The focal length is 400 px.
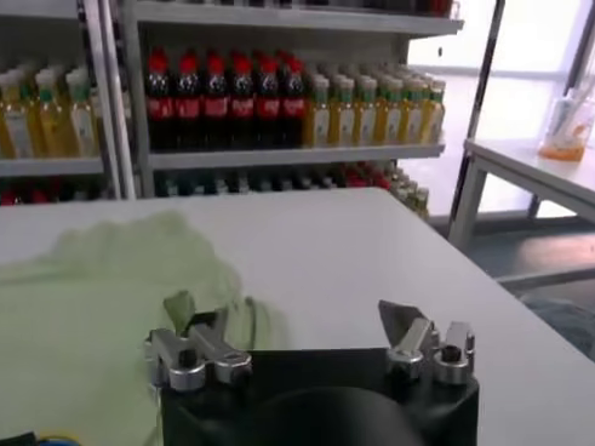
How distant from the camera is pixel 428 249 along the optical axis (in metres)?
0.563

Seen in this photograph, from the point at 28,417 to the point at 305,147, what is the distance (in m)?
0.886

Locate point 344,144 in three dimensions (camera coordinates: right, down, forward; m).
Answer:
(0.131, -0.217, 1.105)

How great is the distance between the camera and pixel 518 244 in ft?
7.384

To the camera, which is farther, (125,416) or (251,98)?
(251,98)

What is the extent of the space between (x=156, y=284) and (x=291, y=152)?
656 mm

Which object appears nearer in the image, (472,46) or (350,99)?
(350,99)

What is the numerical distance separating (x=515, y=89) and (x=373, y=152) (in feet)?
4.130

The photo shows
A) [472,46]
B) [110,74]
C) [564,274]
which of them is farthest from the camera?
[564,274]

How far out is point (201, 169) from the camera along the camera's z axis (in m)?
1.070

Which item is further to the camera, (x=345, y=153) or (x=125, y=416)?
(x=345, y=153)

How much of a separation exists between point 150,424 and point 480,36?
1905 mm

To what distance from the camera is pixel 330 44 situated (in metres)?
1.211

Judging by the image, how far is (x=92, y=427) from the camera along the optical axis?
291 millimetres

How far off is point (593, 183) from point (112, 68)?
3.319 ft

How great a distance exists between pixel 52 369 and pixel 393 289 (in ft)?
1.160

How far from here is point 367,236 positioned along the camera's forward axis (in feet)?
1.961

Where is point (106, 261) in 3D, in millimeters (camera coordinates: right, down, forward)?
(-247, 49, 509)

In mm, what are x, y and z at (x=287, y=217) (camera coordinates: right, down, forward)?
(-16, -9, 655)

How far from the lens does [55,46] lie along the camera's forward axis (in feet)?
3.430

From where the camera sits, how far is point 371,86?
108.3 centimetres

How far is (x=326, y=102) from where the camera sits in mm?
1059

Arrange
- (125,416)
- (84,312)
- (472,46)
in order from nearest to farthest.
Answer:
(125,416) < (84,312) < (472,46)
